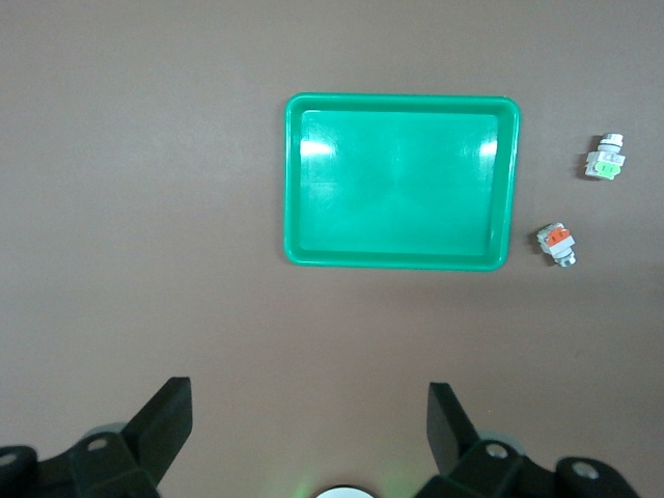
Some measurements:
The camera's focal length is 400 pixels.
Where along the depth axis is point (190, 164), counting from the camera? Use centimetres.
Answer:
61.8 cm or so.
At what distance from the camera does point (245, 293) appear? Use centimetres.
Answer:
The depth is 65.2 cm.
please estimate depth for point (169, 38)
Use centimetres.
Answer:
Roughly 58.8 cm from the viewpoint.
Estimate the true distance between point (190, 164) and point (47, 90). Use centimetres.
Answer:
The distance is about 24.1 cm.
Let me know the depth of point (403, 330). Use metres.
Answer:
The camera is 0.654 m from point (403, 330).
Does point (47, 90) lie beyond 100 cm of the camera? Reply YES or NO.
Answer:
NO.
